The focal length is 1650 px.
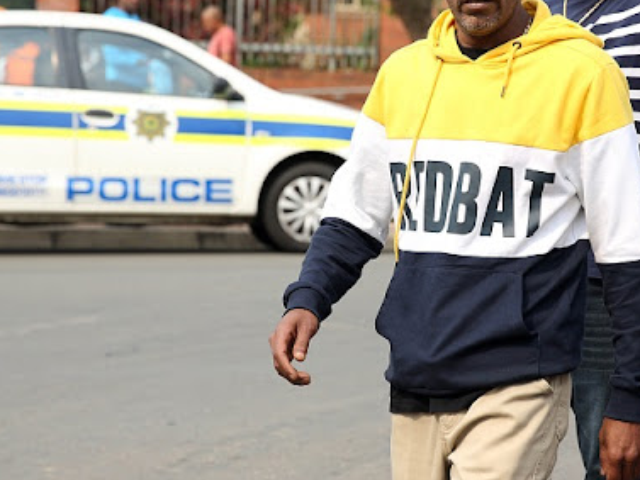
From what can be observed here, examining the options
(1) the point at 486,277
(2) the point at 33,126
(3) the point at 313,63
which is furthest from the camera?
(3) the point at 313,63

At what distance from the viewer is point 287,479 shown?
5786 millimetres

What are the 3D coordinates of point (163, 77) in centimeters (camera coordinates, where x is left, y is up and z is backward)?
(111, 116, -1179)

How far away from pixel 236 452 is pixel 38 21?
20.5 feet

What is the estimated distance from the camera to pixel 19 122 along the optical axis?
11553 millimetres

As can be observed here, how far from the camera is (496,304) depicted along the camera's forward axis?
3068 mm

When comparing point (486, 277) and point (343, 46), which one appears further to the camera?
point (343, 46)

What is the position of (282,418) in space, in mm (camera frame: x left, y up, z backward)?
(149, -717, -6720)

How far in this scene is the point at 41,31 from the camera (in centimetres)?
1169

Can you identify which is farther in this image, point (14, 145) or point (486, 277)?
point (14, 145)

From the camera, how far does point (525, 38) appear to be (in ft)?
10.4

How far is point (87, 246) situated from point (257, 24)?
6932 mm

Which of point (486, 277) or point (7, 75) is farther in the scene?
point (7, 75)

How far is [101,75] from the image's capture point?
38.4 ft

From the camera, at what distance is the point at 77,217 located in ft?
38.8

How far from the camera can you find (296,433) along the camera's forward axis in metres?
6.45

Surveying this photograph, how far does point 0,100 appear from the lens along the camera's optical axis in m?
11.5

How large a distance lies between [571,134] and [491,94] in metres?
0.17

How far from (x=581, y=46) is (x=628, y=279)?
1.51 feet

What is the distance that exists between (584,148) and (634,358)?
0.41m

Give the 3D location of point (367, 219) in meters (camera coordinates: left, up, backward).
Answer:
(-0.10, 0.04, -3.41)

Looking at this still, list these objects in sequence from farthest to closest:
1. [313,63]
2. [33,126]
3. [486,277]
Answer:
[313,63] > [33,126] > [486,277]

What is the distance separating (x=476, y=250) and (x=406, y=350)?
23 centimetres
